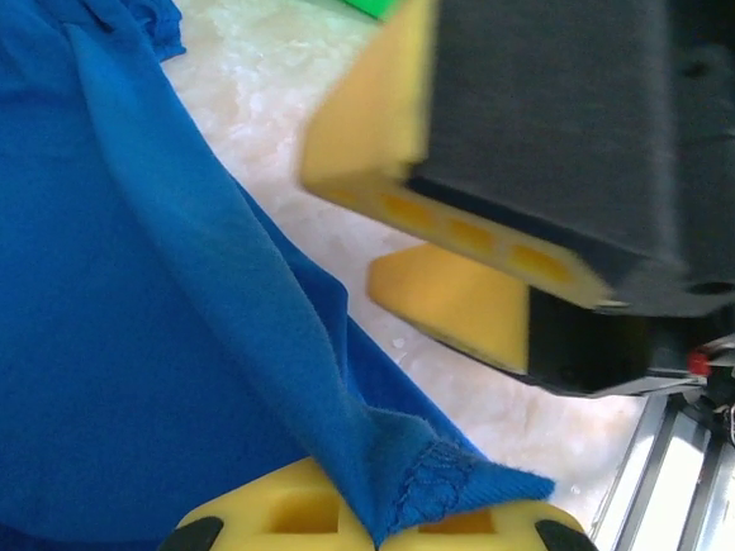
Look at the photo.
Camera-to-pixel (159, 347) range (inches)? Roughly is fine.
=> Close to 11 inches.
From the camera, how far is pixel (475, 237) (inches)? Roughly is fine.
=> I'd say 3 inches.
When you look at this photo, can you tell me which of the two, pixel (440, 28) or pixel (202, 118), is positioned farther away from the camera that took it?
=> Pixel (202, 118) is the more distant one.
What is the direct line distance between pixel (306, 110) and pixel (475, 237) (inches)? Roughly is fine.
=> approx 14 inches
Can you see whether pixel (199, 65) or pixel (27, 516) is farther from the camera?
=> It's pixel (199, 65).
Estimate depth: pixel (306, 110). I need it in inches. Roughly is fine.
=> Approximately 16 inches.
